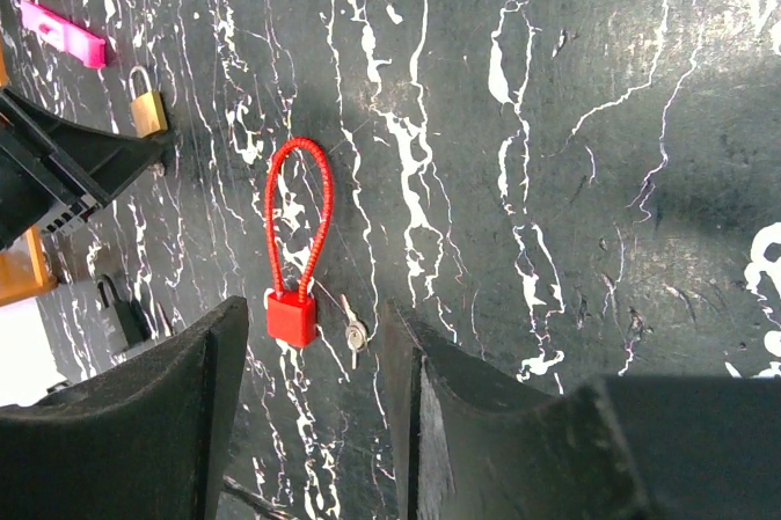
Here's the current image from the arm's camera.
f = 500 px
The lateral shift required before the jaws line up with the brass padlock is five inches to the left.
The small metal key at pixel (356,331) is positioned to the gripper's right.
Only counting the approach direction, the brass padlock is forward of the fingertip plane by ten inches.
